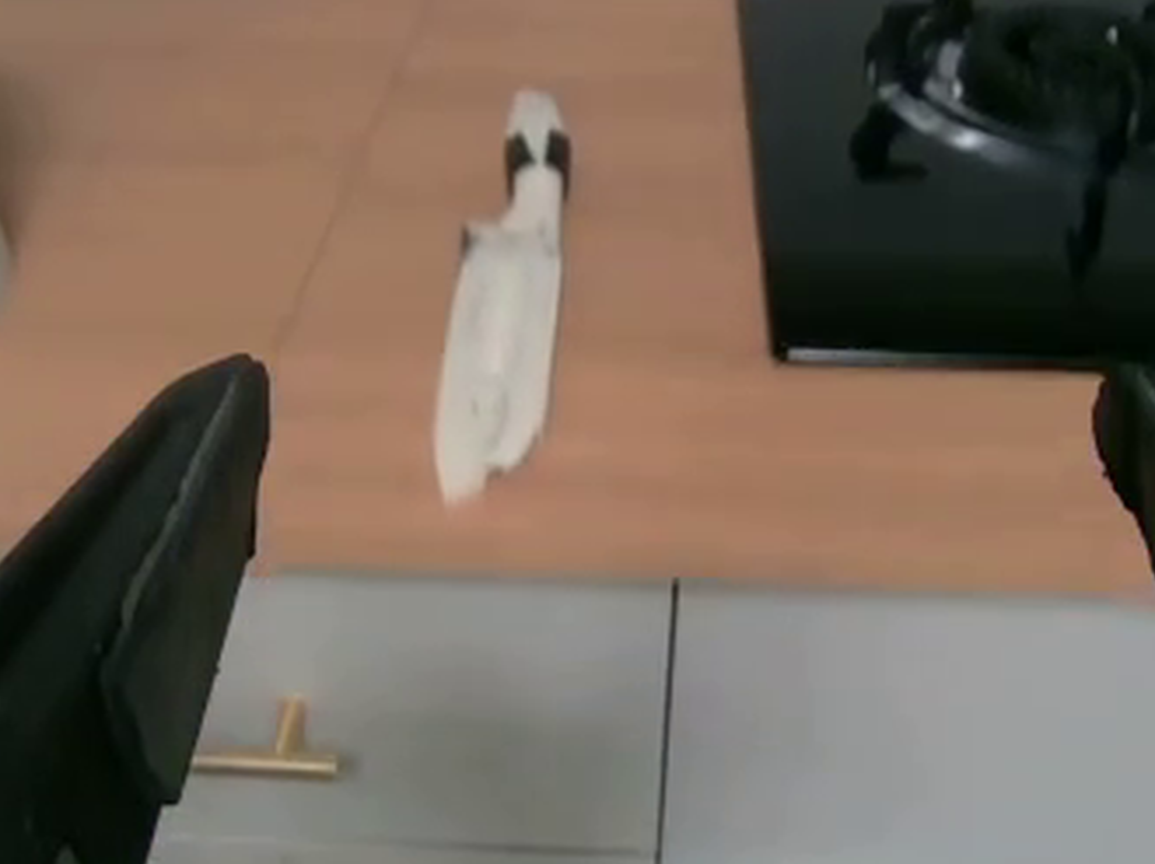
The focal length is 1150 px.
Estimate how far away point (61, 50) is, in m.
0.645
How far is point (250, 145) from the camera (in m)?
0.573
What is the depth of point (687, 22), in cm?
68.4
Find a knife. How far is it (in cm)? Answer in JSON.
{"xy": [491, 407], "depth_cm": 42.1}
